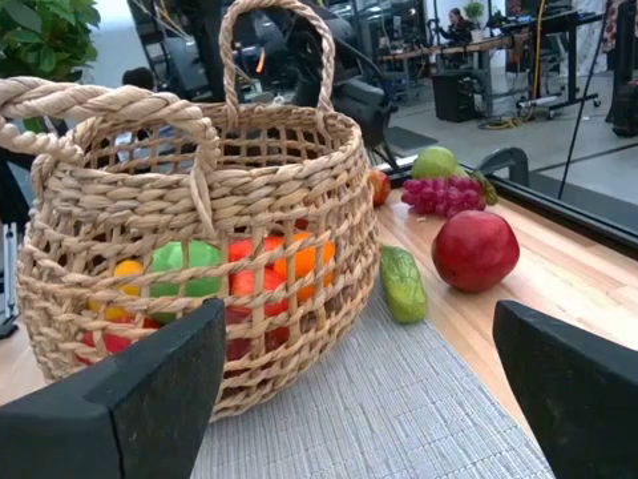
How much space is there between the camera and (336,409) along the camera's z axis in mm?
321

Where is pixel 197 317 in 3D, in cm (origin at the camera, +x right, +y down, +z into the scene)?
(-2.6, 1.7, 9.3)

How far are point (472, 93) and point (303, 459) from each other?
524.5cm

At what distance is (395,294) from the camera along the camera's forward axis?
0.40 metres

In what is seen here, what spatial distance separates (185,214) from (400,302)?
0.733 ft

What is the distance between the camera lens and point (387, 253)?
0.45 m

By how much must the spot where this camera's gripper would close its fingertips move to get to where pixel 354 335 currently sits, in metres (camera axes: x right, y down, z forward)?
(0.020, 0.071, 0.290)

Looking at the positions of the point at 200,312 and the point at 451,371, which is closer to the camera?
the point at 200,312

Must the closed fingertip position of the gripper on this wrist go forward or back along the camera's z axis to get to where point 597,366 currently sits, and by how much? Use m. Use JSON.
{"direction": "back", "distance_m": 0.039}

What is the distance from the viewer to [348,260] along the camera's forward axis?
0.29 metres

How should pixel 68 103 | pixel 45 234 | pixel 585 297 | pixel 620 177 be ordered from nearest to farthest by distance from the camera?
pixel 68 103 → pixel 45 234 → pixel 585 297 → pixel 620 177

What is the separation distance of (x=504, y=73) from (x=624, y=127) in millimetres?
1730

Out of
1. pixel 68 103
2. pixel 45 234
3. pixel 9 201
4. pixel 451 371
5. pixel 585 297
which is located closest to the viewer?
pixel 68 103

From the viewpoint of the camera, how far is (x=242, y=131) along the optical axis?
468 mm

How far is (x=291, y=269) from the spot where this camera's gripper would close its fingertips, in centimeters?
14.6

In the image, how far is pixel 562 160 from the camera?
10.554 feet

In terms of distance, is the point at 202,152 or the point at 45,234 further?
the point at 45,234

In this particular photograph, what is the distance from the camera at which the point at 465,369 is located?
330 millimetres

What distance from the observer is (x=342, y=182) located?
0.27m

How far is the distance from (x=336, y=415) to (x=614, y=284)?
0.29 metres

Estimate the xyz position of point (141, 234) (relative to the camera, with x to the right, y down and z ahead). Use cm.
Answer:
(-10.3, -0.3, 25.2)

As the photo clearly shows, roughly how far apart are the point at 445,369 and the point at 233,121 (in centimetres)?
32.1

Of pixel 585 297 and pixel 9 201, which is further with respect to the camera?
pixel 9 201

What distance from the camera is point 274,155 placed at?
47.8cm

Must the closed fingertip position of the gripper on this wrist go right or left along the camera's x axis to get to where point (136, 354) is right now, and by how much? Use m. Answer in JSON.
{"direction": "left", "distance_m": 0.045}

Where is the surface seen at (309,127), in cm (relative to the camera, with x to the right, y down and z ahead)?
(-1.0, -11.5, 44.1)

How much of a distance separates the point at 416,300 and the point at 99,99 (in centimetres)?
31.3
